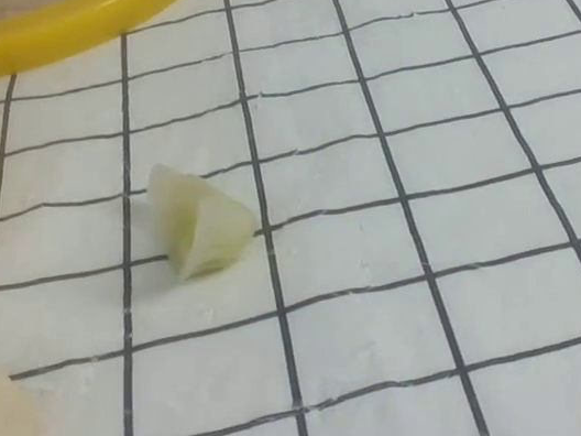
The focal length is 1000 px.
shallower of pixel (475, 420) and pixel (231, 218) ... pixel (475, 420)
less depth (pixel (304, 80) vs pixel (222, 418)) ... pixel (222, 418)
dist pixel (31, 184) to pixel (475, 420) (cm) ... 20
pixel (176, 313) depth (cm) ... 32
